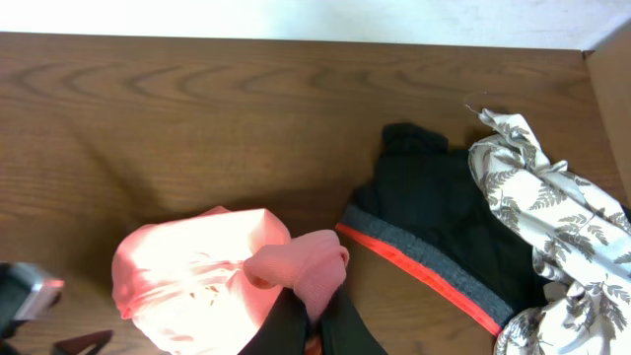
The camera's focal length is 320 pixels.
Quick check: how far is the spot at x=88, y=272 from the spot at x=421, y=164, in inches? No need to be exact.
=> roughly 21 in
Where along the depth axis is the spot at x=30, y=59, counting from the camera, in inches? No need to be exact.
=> Roughly 23 in from the viewpoint.
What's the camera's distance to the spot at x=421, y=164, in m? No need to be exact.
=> I'd say 0.51 m.
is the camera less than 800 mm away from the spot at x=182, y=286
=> yes
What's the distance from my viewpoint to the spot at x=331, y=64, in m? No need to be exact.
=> The depth is 0.61 m.
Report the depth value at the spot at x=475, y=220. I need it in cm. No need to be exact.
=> I'd say 51 cm.
